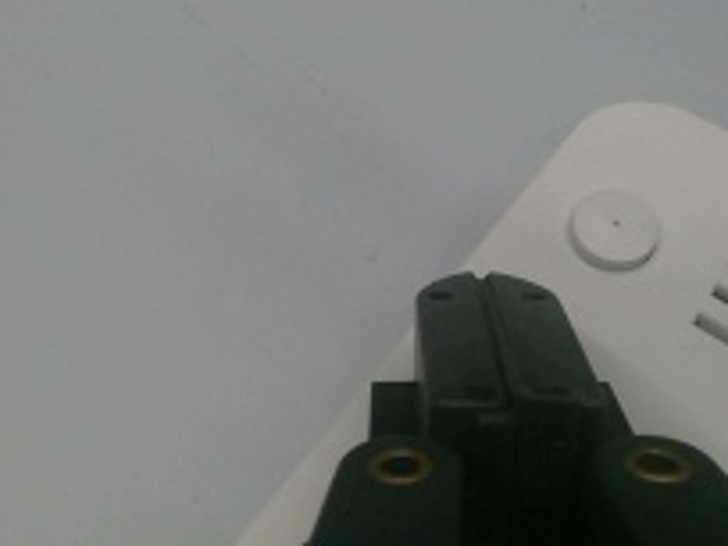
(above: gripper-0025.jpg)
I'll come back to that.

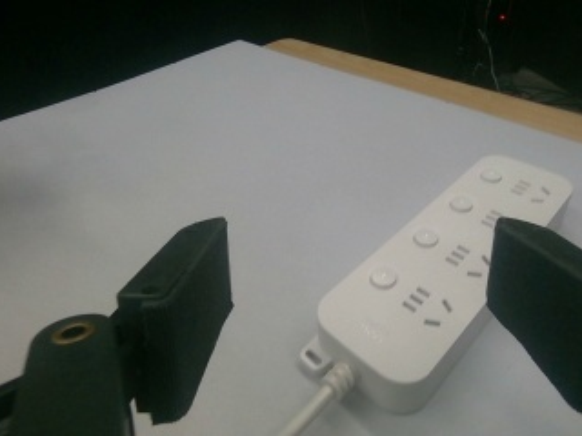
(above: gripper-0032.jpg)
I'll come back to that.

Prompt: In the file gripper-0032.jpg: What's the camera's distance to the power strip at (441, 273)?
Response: The power strip at (441, 273) lies at roughly 21.6 cm from the camera.

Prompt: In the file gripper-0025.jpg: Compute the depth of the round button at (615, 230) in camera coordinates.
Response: The round button at (615, 230) is at a depth of 12.5 cm.

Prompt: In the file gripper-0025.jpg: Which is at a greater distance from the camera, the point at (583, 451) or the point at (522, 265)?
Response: Comparing the point at (583, 451) with the point at (522, 265), the object at greater depth is the point at (522, 265).

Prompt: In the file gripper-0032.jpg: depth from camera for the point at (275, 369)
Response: The picture puts the point at (275, 369) at a depth of 21.9 cm.

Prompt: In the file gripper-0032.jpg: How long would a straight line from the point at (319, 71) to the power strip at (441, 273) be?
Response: The power strip at (441, 273) lies at a distance from the point at (319, 71) of about 39.8 cm.

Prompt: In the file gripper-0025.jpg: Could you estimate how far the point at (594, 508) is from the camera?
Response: The distance between the lens and the point at (594, 508) is 6.7 cm.

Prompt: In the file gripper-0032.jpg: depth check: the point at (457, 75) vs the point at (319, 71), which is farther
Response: Checking the point at (457, 75) against the point at (319, 71), the farther from the camera turns out to be the point at (457, 75).

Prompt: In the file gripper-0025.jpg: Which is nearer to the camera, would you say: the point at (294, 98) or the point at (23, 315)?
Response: Comparing the point at (294, 98) and the point at (23, 315), the smaller distance from the camera belongs to the point at (23, 315).

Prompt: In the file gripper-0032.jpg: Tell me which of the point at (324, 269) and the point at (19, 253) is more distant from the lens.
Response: Between the point at (324, 269) and the point at (19, 253), the greater distance from the camera belongs to the point at (19, 253).

